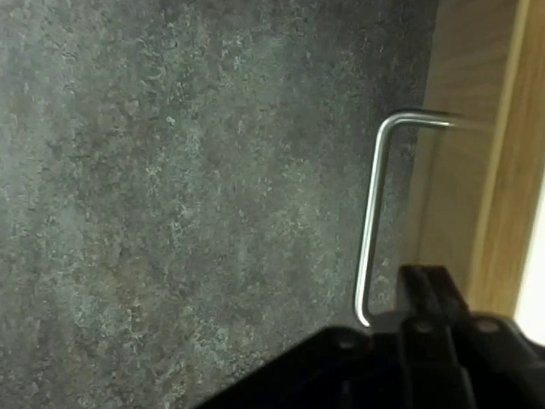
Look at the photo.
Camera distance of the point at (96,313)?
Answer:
I'd say 112.7 cm.
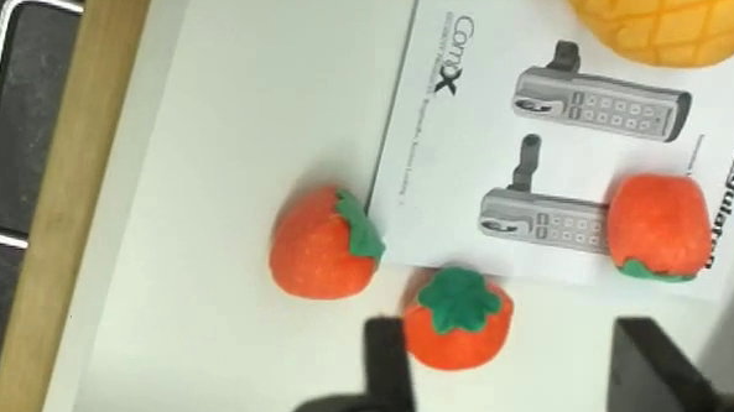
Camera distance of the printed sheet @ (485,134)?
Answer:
I'd say 45.2 cm.
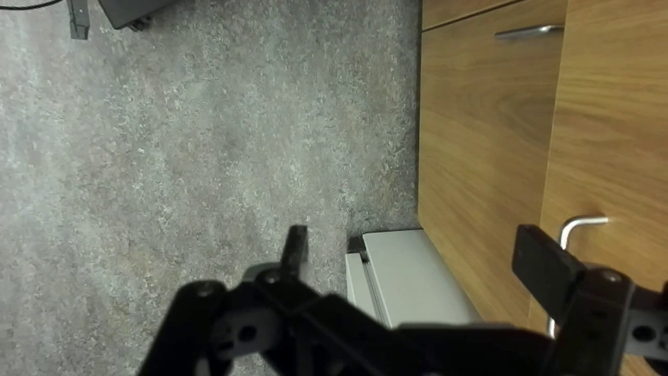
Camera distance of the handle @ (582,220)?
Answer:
I'd say 28.6 cm.
